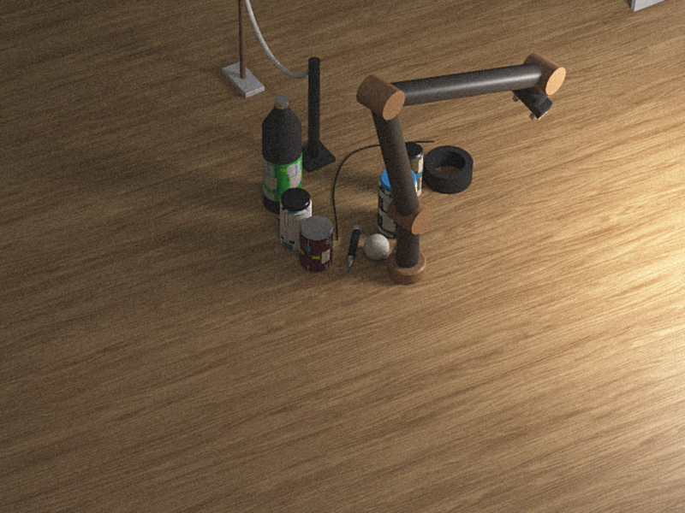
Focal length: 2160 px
Euclidean the jar at pixel (293, 215)–point (404, 272) = 0.27 m
camera depth of point (98, 142) = 5.05 m
depth at the can at pixel (316, 244) = 4.70 m
camera-to-jar at pixel (293, 215) distance = 4.73 m
point (540, 458) z distance from camera = 4.42 m
